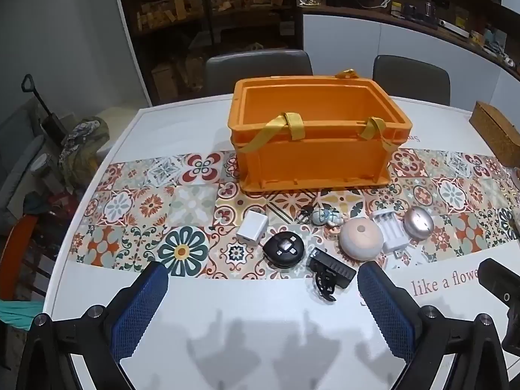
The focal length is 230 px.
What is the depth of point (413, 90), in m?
0.65
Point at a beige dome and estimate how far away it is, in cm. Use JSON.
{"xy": [361, 237], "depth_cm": 31.6}
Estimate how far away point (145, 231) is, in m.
0.39
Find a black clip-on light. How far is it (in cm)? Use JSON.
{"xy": [331, 271], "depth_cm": 29.5}
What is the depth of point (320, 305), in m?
0.29
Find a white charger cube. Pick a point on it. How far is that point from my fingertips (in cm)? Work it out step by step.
Where the fingertips would meet: pixel (262, 258), depth ≈ 13.1 cm
White charger cube: pixel (252, 225), depth ≈ 35.8 cm
Forward = object depth − fingertip depth = 35.8 − 13.1 = 22.7 cm
Right of the fingertips ≈ -1.5 cm
Down from the fingertips ≈ 0.8 cm
Distance = √(forward² + right² + down²) = √(22.7² + (-1.5)² + 0.8²) = 22.8 cm
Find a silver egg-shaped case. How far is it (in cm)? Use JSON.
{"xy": [418, 222], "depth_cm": 32.6}
